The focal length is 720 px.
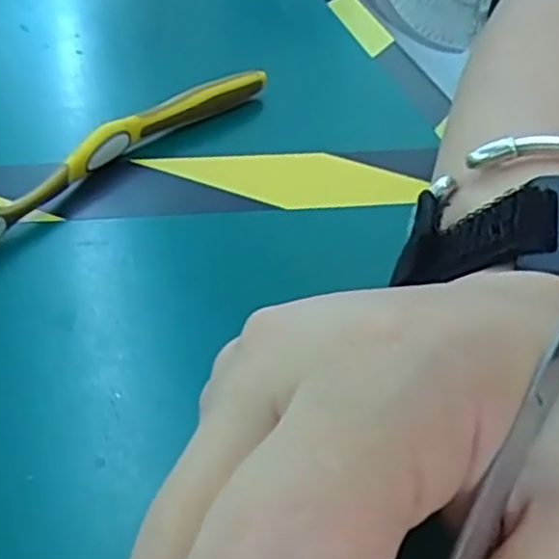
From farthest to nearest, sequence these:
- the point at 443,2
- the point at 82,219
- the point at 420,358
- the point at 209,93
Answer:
the point at 443,2, the point at 209,93, the point at 82,219, the point at 420,358

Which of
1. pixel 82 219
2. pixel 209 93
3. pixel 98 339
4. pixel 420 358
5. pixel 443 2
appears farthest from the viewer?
pixel 443 2

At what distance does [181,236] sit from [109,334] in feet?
0.19

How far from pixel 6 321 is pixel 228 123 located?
0.16 metres

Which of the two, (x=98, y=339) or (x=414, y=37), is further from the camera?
(x=414, y=37)

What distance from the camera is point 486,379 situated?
10.1 centimetres

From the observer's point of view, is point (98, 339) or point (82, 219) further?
point (82, 219)

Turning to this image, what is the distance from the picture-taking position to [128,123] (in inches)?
10.98

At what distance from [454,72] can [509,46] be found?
534 millimetres

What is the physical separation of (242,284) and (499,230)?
8.6 centimetres

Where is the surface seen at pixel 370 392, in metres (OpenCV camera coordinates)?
(0.012, 0.015, 0.095)

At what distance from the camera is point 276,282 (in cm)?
23.5

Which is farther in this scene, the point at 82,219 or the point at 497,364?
the point at 82,219

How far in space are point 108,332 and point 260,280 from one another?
5.4 centimetres

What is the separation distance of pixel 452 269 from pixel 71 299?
112 millimetres

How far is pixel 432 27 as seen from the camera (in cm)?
74.2

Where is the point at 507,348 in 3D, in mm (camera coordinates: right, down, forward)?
(32, 10, 106)

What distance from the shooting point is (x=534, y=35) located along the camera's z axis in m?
0.26

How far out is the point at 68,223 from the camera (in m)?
0.24

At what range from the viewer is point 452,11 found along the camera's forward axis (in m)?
0.74

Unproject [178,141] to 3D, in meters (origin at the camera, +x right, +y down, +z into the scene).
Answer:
(-0.043, -0.058, 0.307)

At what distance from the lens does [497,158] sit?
0.20 meters

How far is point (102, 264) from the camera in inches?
9.15
